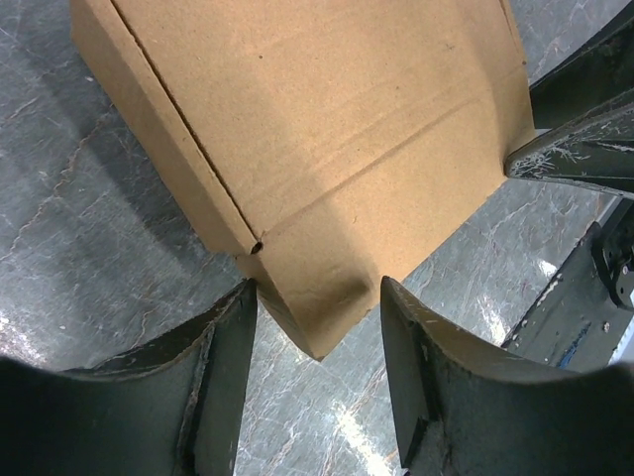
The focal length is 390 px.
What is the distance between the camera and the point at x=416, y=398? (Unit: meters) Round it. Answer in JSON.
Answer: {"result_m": 0.09}
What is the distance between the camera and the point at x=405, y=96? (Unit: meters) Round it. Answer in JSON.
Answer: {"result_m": 0.16}
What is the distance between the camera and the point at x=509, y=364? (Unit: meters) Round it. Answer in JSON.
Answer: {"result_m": 0.07}
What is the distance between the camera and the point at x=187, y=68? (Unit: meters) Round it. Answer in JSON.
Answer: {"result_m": 0.11}
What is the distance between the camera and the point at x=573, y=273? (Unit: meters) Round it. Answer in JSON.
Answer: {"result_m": 0.33}
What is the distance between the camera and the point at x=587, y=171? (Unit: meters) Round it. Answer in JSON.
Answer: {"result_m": 0.19}
